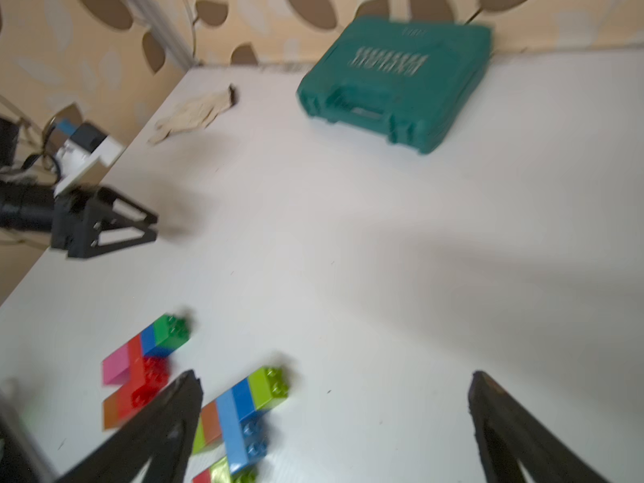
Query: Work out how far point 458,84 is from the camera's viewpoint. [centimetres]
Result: 33.8 centimetres
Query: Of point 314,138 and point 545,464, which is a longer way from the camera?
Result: point 314,138
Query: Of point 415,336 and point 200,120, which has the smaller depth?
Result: point 415,336
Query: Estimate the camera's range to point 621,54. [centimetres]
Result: 33.4 centimetres
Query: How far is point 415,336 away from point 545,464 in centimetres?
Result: 22.0 centimetres
